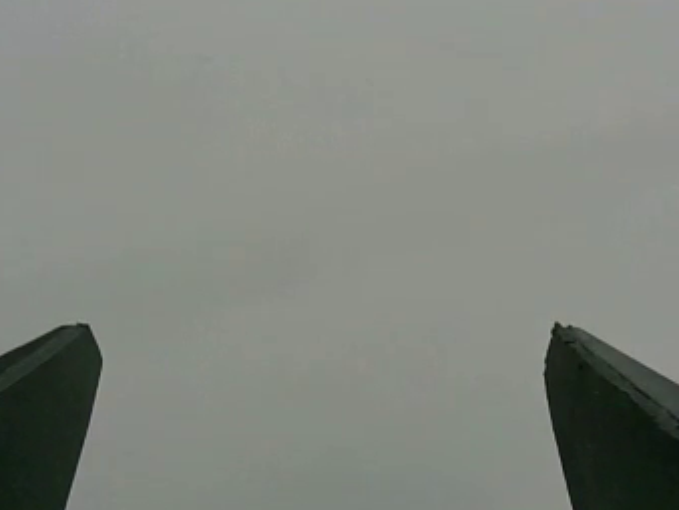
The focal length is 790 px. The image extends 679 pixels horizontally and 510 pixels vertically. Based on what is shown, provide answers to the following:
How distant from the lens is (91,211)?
475mm

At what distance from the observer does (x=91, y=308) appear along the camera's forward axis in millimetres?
482

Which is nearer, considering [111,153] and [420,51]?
[111,153]

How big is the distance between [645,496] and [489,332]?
508 mm

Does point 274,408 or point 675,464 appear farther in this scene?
point 274,408

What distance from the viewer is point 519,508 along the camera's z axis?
63.2 cm

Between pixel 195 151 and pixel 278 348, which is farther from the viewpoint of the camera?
pixel 278 348

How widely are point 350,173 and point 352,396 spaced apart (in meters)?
0.158

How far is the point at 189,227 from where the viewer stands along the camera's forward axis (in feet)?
1.645

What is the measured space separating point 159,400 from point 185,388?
18 mm

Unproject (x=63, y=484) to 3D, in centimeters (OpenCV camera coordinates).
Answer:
(-4.7, 3.9, 13.4)

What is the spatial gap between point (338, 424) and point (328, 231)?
0.138 metres

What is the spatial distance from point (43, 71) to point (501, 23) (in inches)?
12.59

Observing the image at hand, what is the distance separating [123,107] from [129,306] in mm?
122

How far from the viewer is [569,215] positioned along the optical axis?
0.618 meters

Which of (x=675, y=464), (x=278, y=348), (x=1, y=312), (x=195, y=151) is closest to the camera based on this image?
(x=675, y=464)

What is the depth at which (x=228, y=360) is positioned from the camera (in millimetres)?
522

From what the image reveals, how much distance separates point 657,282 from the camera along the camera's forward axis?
66.1 centimetres

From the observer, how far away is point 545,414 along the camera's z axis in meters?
0.631

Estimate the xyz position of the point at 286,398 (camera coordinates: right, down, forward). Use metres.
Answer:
(-0.036, 0.099, 0.542)

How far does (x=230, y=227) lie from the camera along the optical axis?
0.512 metres

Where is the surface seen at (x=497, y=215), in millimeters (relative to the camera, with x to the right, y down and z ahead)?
(119, -30, 592)

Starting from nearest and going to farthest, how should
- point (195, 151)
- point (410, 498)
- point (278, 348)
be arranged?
point (195, 151)
point (278, 348)
point (410, 498)
